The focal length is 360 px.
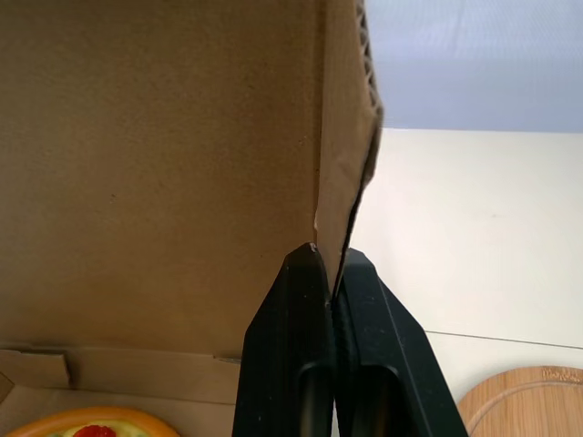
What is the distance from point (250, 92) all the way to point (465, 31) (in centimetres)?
57.8

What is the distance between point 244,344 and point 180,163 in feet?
0.206

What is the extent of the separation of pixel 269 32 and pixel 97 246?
0.109 metres

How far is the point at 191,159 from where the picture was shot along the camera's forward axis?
105 mm

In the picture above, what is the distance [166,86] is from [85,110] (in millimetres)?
25

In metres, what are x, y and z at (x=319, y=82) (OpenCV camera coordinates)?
(0.006, -0.032, 0.083)

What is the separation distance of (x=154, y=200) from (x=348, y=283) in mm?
78

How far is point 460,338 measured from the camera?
26.0 centimetres

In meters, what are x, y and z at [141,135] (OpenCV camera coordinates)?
(-0.043, -0.024, 0.101)

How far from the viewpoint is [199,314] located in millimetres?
173

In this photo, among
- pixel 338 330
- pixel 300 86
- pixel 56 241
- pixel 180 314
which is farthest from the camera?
pixel 180 314

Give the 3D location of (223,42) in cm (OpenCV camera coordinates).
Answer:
(-1.6, -4.1, 8.1)

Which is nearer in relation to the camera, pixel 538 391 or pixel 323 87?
pixel 323 87

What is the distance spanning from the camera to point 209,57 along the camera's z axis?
0.084 metres

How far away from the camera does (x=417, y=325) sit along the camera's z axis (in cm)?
6.5

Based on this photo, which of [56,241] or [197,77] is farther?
[56,241]

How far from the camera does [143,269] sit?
149 mm

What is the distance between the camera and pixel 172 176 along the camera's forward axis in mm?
110

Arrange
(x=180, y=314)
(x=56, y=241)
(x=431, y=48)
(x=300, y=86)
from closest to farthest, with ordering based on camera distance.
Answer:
1. (x=300, y=86)
2. (x=56, y=241)
3. (x=180, y=314)
4. (x=431, y=48)

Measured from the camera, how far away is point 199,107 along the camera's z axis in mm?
93

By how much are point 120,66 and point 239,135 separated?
1.30 inches

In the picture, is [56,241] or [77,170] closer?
[77,170]

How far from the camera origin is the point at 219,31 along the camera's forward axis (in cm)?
7.9
